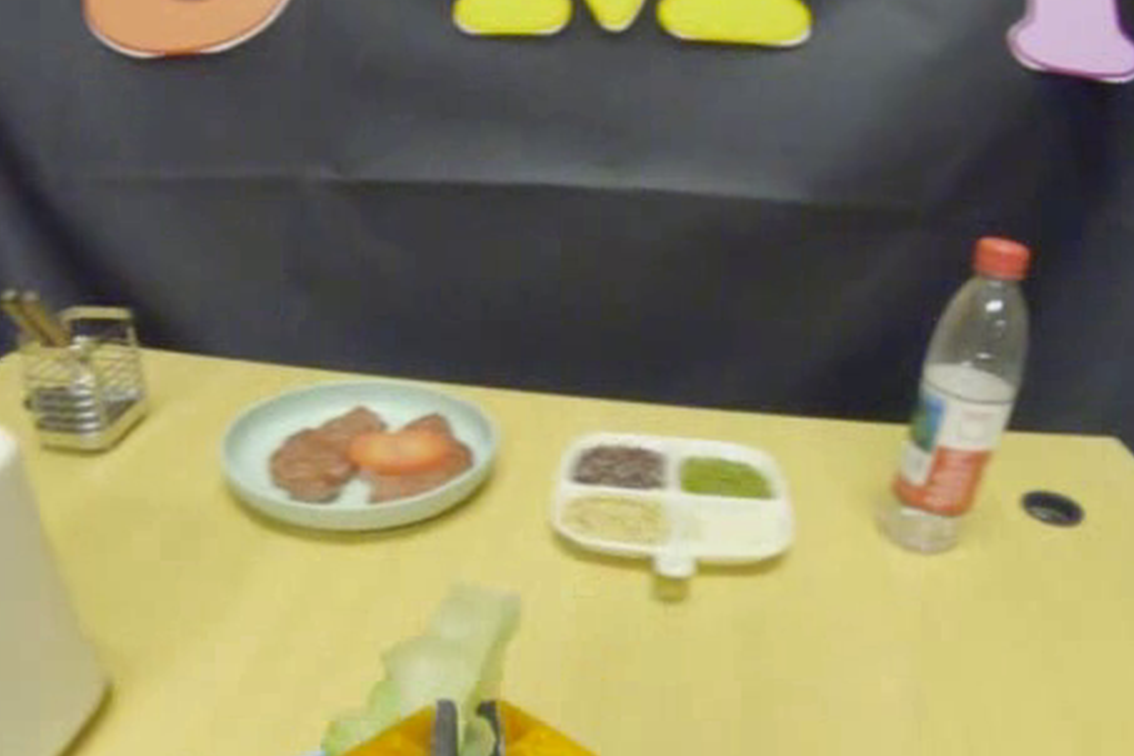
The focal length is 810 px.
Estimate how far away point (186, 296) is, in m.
0.884
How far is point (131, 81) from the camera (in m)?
0.814
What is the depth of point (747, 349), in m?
0.823
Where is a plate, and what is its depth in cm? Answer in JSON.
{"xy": [309, 406], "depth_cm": 66.7}
